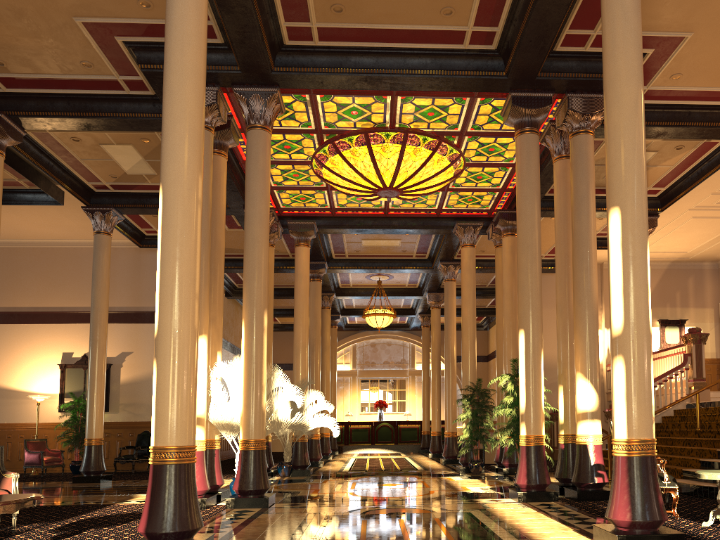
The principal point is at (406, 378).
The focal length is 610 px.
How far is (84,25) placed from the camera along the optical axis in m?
7.77

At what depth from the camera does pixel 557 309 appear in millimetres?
9781

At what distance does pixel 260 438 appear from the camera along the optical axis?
843 centimetres

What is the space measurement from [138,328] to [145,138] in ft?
23.2

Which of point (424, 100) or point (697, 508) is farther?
point (424, 100)

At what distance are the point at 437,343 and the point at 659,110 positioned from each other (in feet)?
41.8

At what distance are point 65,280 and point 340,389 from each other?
600 inches

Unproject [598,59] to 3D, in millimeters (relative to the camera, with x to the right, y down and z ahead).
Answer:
(2597, -4458, 8530)

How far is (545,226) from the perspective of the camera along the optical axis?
52.0 ft

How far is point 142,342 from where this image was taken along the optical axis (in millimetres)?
16663

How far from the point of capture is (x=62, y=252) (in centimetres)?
1673

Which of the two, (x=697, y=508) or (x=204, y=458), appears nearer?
(x=697, y=508)

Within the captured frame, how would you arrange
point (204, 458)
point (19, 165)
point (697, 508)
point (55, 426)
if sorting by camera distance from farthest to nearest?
point (55, 426) > point (19, 165) > point (204, 458) > point (697, 508)

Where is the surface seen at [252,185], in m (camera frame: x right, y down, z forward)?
(-2.24, -2.73, 8.66)

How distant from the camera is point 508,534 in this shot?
591 centimetres

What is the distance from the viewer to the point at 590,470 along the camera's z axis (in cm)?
857

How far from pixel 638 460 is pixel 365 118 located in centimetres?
757

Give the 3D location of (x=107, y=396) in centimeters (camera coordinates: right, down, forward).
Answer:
(-804, 46, 1639)

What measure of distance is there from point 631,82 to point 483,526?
14.6 ft

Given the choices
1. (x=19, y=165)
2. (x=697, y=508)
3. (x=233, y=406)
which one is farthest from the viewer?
(x=19, y=165)

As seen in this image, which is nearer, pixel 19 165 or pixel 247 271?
pixel 247 271

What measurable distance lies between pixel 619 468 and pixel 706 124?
24.6 ft

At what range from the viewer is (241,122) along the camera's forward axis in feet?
33.2
